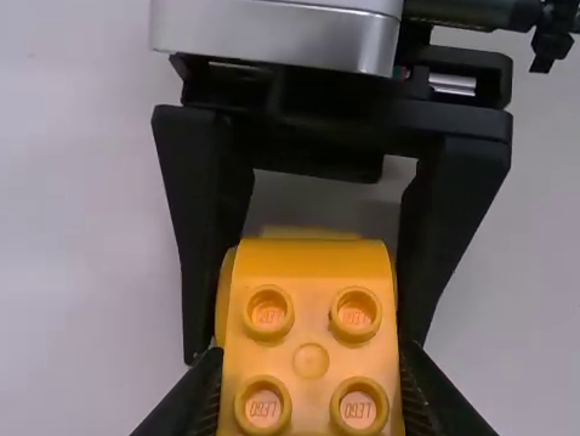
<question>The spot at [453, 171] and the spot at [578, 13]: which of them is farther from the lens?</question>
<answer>spot at [453, 171]</answer>
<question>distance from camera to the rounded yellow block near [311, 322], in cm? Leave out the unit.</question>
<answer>9.2</answer>
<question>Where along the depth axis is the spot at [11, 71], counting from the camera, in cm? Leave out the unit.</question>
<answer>25.6</answer>
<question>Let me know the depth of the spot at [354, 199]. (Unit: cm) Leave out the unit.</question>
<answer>20.4</answer>
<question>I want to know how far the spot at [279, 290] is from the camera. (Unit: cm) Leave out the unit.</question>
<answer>9.3</answer>
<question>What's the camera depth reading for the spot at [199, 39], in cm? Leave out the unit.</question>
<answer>8.4</answer>
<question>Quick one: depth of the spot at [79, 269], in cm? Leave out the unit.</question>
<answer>18.9</answer>
